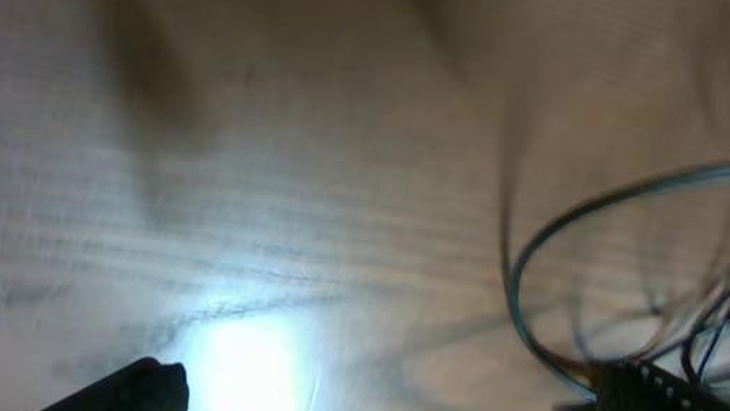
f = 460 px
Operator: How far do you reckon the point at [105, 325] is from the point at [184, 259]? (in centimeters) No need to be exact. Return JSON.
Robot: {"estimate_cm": 4}
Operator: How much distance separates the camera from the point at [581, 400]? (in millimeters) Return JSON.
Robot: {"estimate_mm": 247}
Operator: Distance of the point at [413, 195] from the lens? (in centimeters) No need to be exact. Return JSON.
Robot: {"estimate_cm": 19}
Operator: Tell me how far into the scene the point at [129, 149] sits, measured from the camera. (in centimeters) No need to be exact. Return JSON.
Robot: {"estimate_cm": 15}
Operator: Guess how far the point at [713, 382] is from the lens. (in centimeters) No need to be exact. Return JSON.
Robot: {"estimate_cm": 28}
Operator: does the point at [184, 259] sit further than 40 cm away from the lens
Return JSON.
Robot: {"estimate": false}
